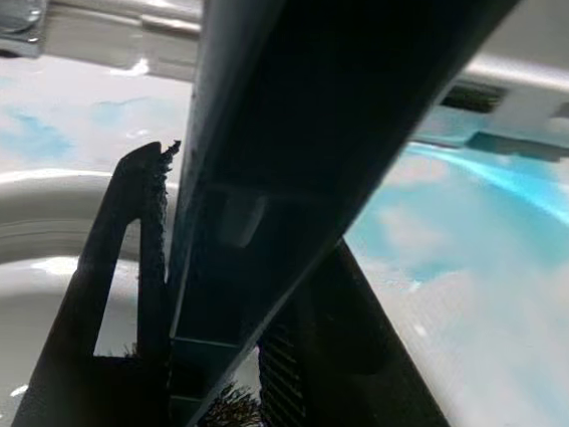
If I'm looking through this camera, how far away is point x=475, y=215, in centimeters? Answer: About 27.5 cm
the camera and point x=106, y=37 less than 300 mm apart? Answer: Yep
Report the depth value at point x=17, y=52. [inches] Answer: About 9.4 in
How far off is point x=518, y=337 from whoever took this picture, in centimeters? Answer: About 26.0 cm
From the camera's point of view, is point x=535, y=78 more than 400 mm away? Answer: Nope
